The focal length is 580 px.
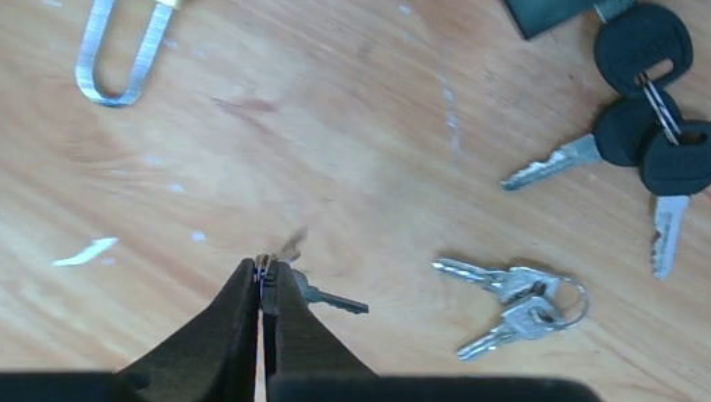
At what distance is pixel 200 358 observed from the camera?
0.083 metres

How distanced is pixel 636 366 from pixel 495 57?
0.397ft

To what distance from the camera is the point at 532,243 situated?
207 millimetres

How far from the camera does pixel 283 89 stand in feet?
0.657

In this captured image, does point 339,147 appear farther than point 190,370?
Yes

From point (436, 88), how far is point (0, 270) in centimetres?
20.7

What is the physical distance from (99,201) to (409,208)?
125 mm

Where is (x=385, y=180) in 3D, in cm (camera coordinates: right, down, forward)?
(1.0, -0.7, 20.6)

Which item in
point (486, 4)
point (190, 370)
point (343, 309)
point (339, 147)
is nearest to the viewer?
point (190, 370)

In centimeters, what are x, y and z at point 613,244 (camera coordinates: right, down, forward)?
(8.5, 1.5, 20.3)

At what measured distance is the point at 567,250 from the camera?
0.675 ft

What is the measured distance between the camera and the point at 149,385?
0.068m

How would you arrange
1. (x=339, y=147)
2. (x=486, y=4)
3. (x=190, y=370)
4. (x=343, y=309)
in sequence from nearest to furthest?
1. (x=190, y=370)
2. (x=486, y=4)
3. (x=339, y=147)
4. (x=343, y=309)

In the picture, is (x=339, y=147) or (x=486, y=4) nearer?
(x=486, y=4)

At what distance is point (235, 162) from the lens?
212mm

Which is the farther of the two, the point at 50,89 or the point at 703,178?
the point at 50,89

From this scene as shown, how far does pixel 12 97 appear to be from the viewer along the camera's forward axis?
8.54 inches

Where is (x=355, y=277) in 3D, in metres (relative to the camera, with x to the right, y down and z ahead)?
(-0.001, 0.029, 0.221)

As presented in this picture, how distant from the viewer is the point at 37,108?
0.712 ft

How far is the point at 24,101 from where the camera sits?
21.7cm

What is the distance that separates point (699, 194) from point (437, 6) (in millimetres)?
101

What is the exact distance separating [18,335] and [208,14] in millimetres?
181
